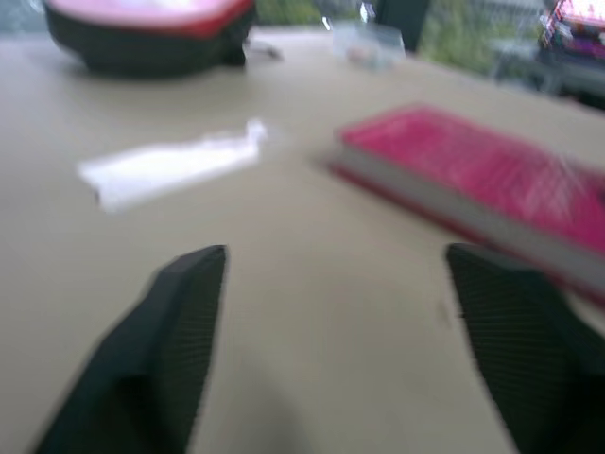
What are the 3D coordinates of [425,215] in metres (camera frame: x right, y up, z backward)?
(0.083, 0.009, -0.253)

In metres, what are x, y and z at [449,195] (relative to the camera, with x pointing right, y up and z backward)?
(0.091, 0.021, -0.233)

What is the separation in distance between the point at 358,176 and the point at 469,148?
0.307ft

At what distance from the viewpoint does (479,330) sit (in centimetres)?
8.4

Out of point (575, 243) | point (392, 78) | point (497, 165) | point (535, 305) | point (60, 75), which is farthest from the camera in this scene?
point (392, 78)

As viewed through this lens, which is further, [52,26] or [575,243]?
[52,26]

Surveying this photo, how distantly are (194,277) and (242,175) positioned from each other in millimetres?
199

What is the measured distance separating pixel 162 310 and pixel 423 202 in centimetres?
21.2

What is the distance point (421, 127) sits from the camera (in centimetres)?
32.1

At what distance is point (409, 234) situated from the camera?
0.233 meters

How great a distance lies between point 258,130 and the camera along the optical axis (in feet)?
1.122

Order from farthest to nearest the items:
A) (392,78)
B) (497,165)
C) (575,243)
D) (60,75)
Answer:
(392,78), (60,75), (497,165), (575,243)

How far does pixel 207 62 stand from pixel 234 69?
0.106 m

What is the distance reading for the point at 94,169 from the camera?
0.247 meters

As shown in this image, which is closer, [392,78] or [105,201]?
[105,201]

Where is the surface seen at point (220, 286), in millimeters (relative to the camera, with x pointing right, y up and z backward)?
(-21, -15, -95)

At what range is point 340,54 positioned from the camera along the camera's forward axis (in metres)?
0.653

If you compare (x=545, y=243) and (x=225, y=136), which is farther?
(x=225, y=136)

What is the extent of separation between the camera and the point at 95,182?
0.773ft

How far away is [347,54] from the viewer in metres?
0.641

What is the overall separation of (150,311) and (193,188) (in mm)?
190

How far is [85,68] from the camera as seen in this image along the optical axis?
0.423m

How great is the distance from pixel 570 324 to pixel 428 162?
206 mm
